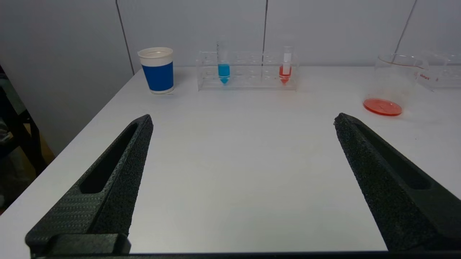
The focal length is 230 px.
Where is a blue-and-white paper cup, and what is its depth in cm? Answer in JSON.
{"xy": [156, 57], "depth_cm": 49.8}
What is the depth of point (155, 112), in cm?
48.8
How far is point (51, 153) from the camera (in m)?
1.073
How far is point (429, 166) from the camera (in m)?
0.344
